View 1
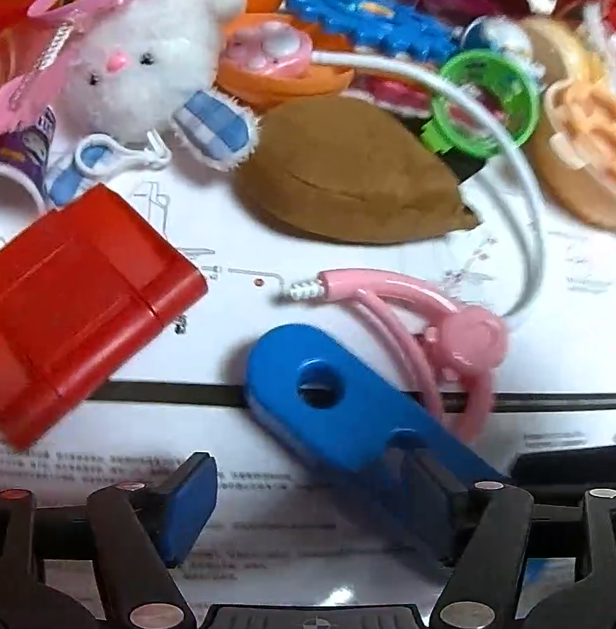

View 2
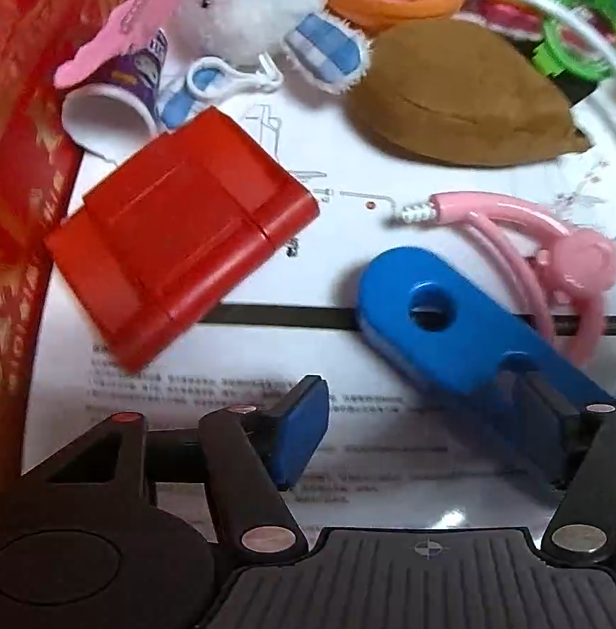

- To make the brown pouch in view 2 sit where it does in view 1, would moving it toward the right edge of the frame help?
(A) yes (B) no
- B
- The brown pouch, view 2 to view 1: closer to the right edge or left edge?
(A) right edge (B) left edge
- B
